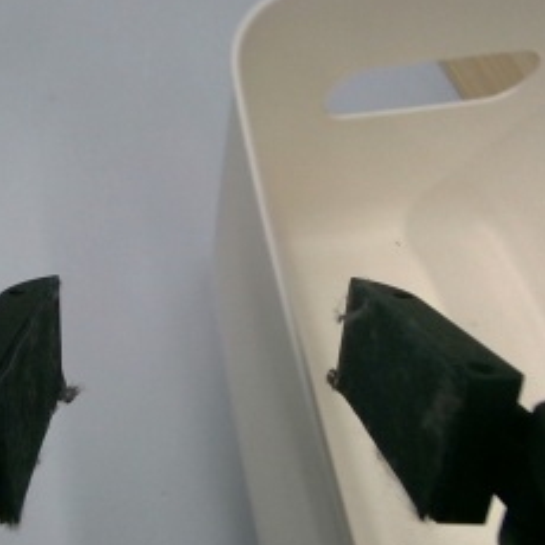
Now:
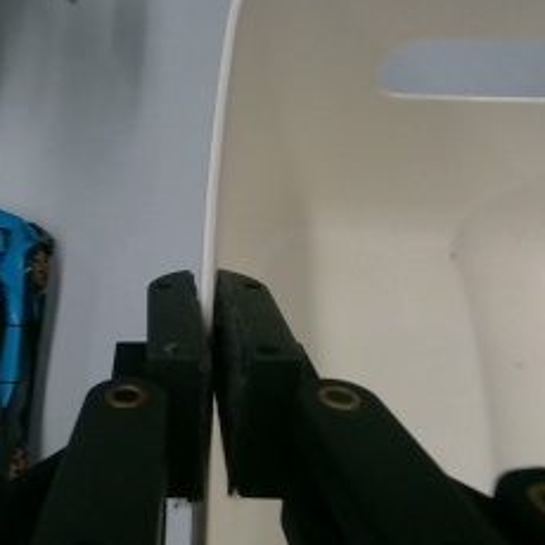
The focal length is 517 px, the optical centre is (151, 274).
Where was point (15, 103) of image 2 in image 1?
out of view
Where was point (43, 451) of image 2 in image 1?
out of view
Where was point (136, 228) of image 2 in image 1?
out of view
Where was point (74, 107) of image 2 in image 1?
out of view
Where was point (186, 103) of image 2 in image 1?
[1, 132]
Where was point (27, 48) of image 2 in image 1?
out of view
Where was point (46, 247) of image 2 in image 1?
out of view
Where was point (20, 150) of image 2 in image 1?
out of view
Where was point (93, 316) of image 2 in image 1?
out of view
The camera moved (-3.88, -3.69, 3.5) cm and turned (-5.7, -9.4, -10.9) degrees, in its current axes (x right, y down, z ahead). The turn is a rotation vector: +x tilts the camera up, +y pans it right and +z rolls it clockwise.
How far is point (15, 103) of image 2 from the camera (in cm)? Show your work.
Match in image 1: out of view, so can't triangulate
Depth by eye ~ 29.6 cm
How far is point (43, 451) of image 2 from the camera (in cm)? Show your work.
Match in image 1: out of view, so can't triangulate
Depth by eye ~ 22.8 cm
